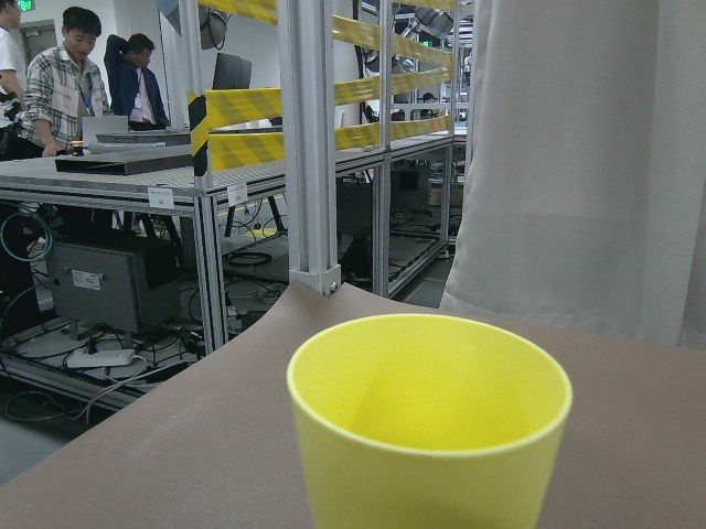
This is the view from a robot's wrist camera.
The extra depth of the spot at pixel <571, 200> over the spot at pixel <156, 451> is 0.640 metres.
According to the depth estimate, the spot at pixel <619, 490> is 0.225 metres from the camera.
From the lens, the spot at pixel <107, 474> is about 0.239 metres away.
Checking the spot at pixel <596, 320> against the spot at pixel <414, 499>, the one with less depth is the spot at pixel <414, 499>.
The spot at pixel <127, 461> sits 0.248 metres from the camera.
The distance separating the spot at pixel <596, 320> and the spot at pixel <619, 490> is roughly 0.775 metres.
